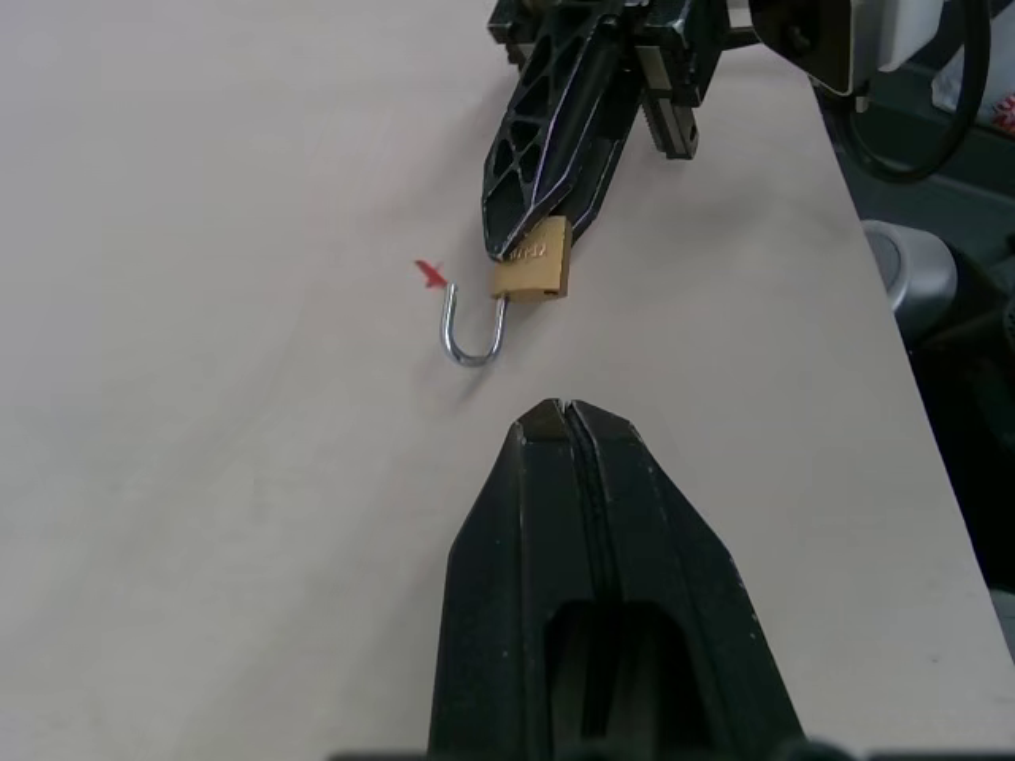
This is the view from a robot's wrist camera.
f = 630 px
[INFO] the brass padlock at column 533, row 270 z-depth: 17.1 centimetres.
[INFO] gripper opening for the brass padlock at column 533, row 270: 1.7 centimetres.
